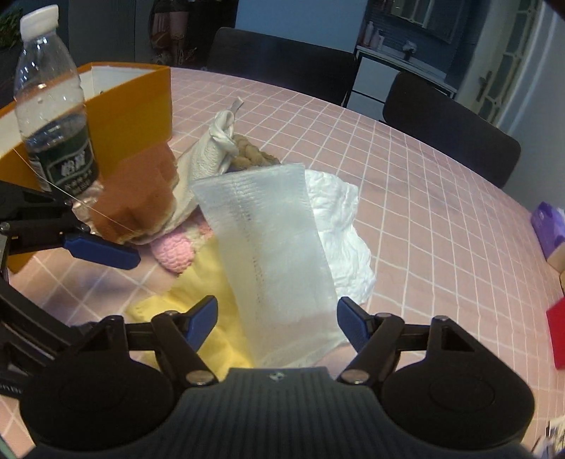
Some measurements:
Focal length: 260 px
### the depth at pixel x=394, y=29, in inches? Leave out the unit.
52.6

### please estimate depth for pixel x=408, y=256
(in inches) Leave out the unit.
10.1

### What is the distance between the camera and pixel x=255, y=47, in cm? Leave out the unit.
52.7

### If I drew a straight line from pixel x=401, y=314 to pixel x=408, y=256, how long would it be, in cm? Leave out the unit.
7.3

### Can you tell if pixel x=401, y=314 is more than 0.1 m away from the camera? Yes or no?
Yes

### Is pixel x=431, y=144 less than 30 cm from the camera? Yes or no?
No

